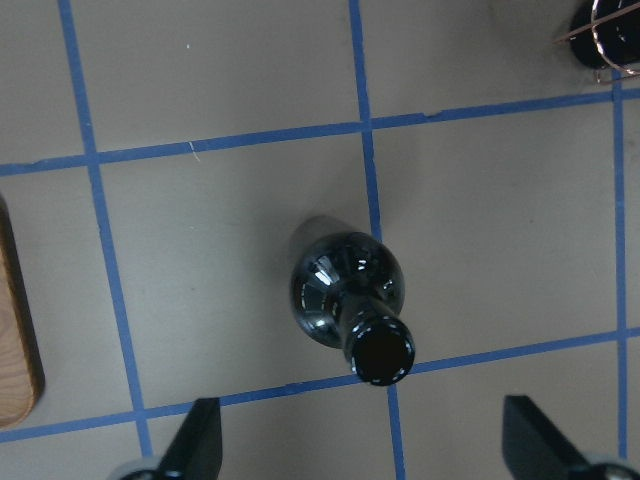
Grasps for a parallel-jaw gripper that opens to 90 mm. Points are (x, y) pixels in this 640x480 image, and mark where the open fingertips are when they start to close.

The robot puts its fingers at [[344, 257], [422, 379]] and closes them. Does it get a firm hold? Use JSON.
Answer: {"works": true}

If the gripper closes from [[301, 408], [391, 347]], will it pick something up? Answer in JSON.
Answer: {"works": false, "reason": "finger_hits_object"}

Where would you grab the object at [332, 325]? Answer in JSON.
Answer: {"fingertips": [[316, 353], [410, 294]]}

